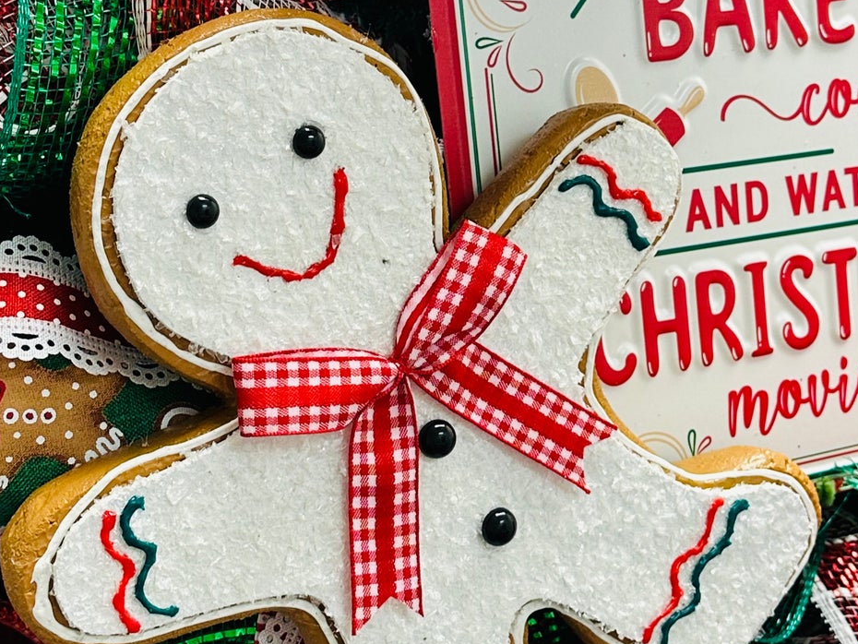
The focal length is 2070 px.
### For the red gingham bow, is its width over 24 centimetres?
no

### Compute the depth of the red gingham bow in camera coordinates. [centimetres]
About 72.6 centimetres from the camera.

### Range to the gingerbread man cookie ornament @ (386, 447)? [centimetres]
Approximately 72.4 centimetres.

